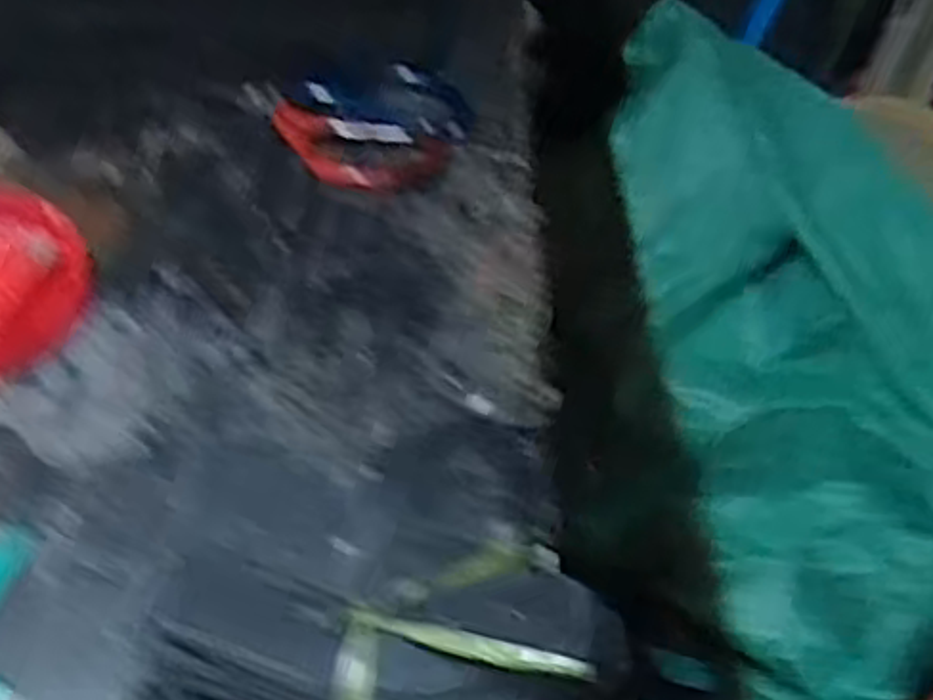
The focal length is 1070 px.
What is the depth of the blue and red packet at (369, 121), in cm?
61.9
